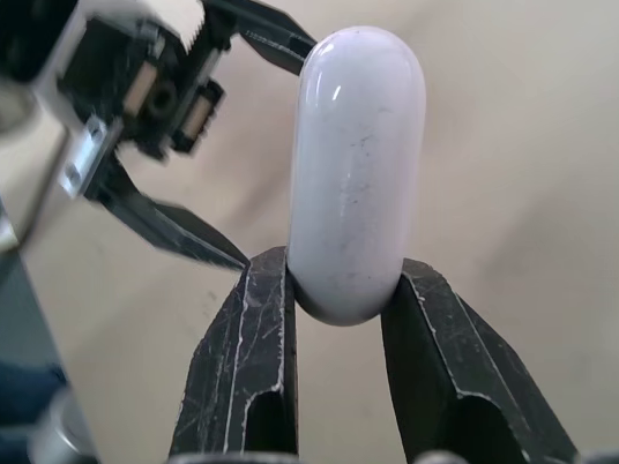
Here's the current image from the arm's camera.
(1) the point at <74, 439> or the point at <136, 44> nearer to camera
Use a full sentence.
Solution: Of the point at <74, 439> and the point at <136, 44>, the shallower in depth is the point at <136, 44>.
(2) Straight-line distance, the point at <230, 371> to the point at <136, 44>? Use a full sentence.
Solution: The real-world distance between the point at <230, 371> and the point at <136, 44> is approximately 13.4 cm.
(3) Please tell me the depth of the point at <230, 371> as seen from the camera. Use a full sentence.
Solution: In camera coordinates, the point at <230, 371> has a depth of 6.2 cm.
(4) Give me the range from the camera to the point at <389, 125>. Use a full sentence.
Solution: The range from the camera to the point at <389, 125> is 7.2 cm.
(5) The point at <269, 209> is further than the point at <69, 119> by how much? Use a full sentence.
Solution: Seen from the camera, the point at <269, 209> lies further off than the point at <69, 119> by about 3.9 cm.
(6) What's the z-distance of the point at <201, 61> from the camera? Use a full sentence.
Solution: The camera sees the point at <201, 61> at a depth of 17.7 cm.
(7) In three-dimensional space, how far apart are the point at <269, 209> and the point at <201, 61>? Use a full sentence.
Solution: Going straight from the point at <269, 209> to the point at <201, 61> covers 7.6 cm.
